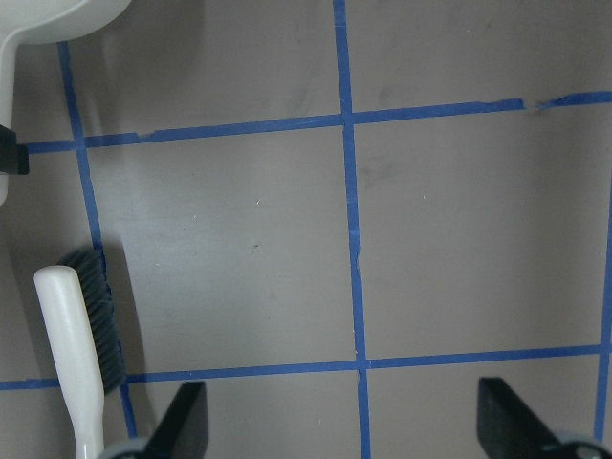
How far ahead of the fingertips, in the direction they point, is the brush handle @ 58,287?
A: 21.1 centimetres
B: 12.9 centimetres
A

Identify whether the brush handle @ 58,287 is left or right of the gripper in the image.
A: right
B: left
B

